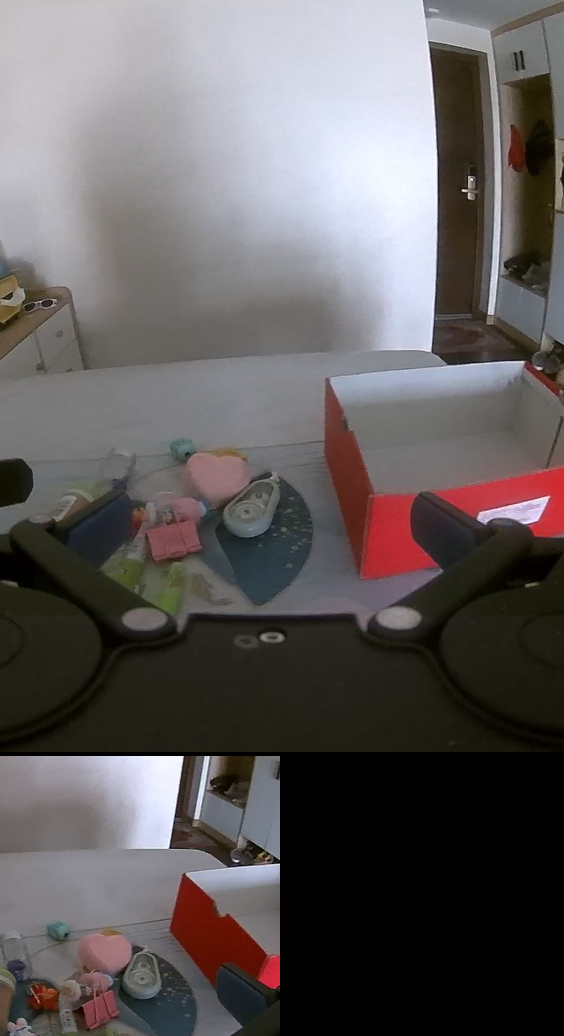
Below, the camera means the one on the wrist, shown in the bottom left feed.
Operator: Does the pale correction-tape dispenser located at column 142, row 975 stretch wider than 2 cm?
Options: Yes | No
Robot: Yes
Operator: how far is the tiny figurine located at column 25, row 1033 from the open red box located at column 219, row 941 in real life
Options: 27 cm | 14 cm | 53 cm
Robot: 27 cm
